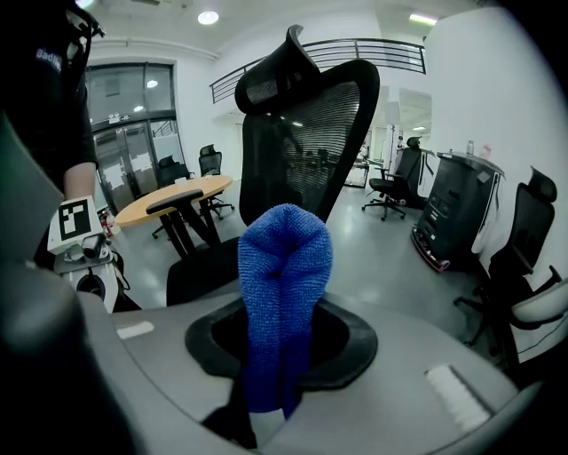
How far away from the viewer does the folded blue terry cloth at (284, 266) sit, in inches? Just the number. 3.3
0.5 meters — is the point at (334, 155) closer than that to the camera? yes
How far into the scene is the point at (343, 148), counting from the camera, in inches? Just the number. 8.2
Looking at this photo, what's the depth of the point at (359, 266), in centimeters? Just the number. 110.3
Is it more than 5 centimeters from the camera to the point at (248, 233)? yes
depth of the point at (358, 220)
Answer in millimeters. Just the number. 1743
